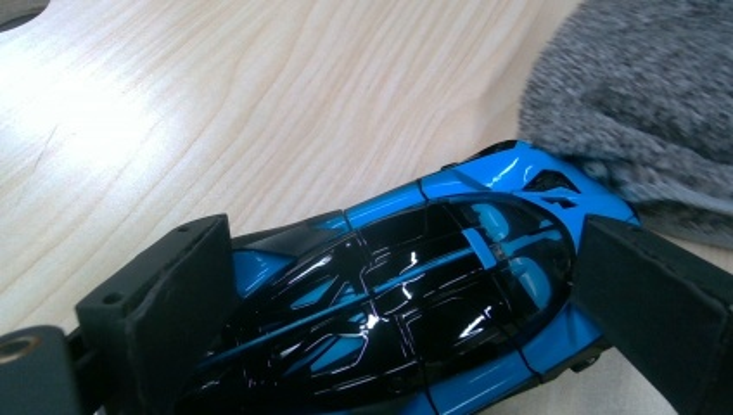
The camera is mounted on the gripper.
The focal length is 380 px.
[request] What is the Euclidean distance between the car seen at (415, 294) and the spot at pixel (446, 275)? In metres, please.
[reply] I get 0.009 m.
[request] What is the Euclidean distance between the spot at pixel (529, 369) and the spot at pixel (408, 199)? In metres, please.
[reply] I get 0.054 m.
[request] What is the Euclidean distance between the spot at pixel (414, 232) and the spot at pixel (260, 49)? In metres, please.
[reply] I get 0.140 m.
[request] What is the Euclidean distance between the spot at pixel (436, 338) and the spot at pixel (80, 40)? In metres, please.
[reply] I get 0.225 m.
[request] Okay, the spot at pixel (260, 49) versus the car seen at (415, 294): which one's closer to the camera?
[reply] The car seen at (415, 294) is the nearer one.
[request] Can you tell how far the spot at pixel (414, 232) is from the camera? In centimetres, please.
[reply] The depth is 9.8 cm.
